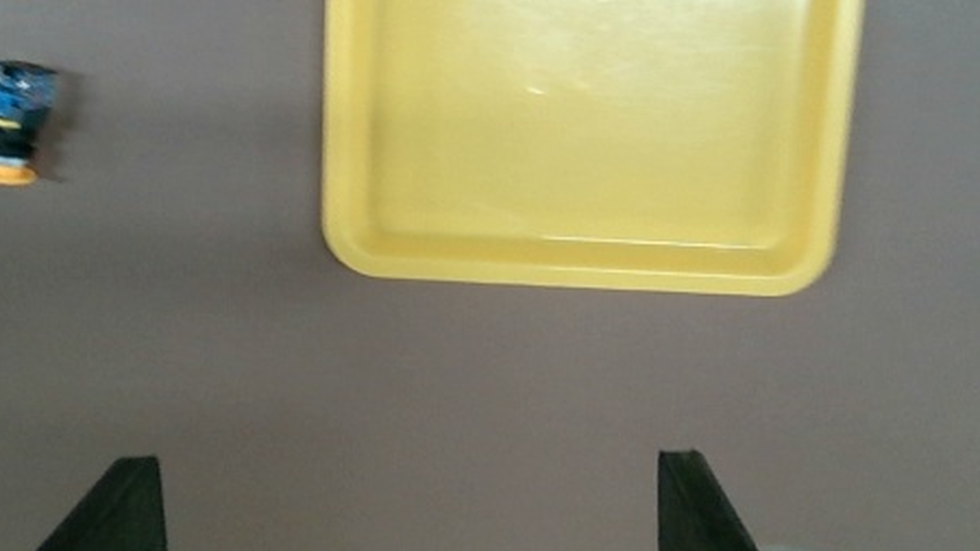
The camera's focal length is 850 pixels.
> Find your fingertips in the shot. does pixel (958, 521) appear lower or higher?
Pixel (958, 521) is lower in the shot.
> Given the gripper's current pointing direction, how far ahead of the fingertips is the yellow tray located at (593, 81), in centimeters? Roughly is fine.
The yellow tray located at (593, 81) is 40 centimetres ahead.
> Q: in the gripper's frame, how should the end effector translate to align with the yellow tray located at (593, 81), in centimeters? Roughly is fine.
Move 10 centimetres right and 7 centimetres up to align with the yellow tray located at (593, 81).
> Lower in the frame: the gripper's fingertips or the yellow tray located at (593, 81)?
The gripper's fingertips are lower in the frame.
